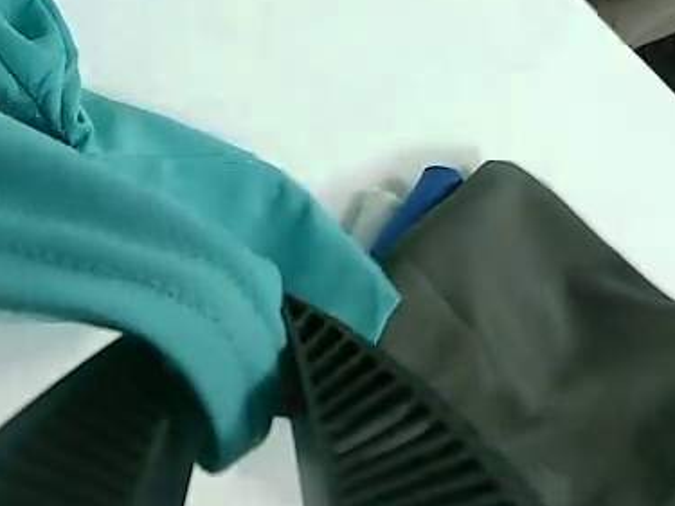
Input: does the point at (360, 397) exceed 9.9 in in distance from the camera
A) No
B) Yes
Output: A)
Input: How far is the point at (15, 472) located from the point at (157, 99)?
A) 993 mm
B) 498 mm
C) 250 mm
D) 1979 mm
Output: C)
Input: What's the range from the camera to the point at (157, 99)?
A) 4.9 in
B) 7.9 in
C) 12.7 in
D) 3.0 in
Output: C)
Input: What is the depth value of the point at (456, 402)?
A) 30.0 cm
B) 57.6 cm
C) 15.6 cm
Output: A)
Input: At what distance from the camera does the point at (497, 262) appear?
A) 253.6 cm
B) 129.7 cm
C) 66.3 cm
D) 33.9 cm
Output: D)
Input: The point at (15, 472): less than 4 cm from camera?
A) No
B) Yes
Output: A)
